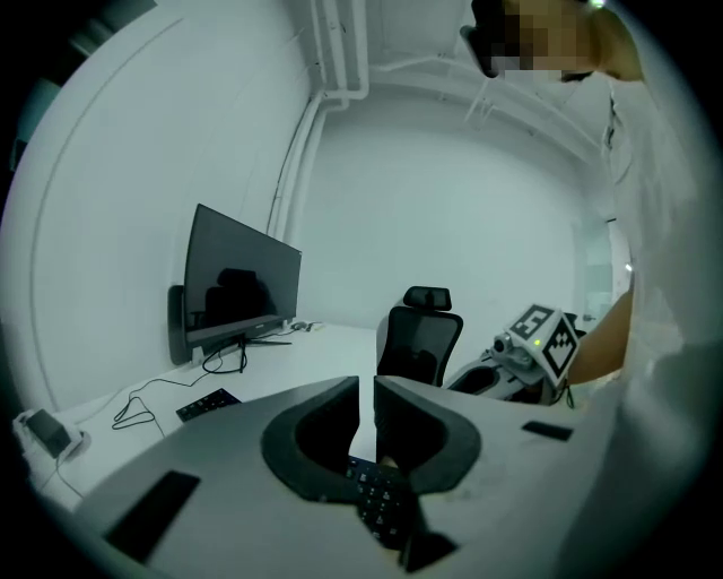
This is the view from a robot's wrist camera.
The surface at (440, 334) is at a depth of 102.9 cm.
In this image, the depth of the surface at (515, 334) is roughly 17.3 cm.
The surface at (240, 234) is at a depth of 46.1 cm.
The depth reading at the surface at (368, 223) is 131.5 cm.
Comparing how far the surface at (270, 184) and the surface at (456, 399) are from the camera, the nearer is the surface at (456, 399).
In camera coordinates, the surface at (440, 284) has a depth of 129.3 cm.
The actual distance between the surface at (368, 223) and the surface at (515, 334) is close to 129.5 cm.
